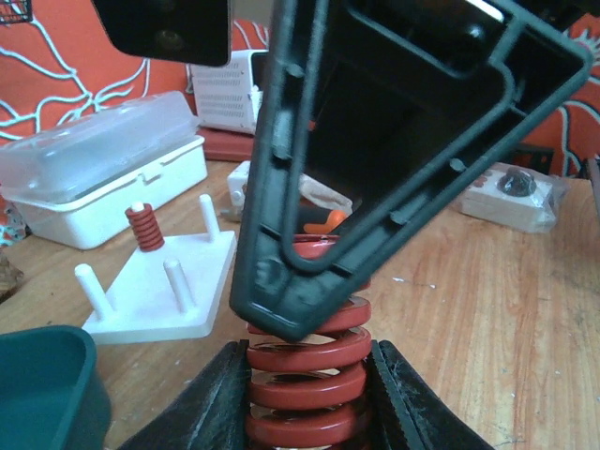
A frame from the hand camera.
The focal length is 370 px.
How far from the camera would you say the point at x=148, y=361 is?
The point at x=148, y=361 sits about 31.4 cm away.
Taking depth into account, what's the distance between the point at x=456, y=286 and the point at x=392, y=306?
It's about 6.9 cm.
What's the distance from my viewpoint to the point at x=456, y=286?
The depth is 35.3 cm.
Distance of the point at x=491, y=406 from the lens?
Somewhere near 24.8 cm.
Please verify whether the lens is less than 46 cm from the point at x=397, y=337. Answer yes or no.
Yes
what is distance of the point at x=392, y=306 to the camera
Roughly 33.9 cm.
